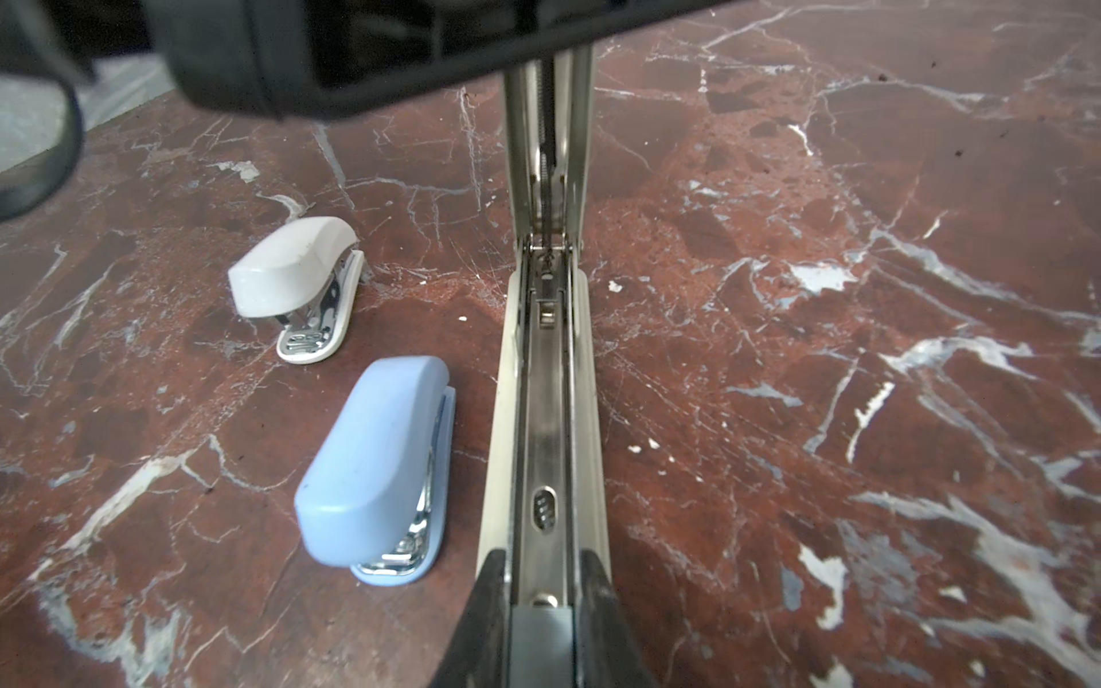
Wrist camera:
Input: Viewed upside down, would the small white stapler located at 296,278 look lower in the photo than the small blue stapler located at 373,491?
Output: Yes.
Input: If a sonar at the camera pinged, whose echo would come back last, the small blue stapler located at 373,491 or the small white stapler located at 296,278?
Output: The small white stapler.
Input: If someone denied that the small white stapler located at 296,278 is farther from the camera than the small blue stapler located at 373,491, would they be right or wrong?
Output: Wrong.
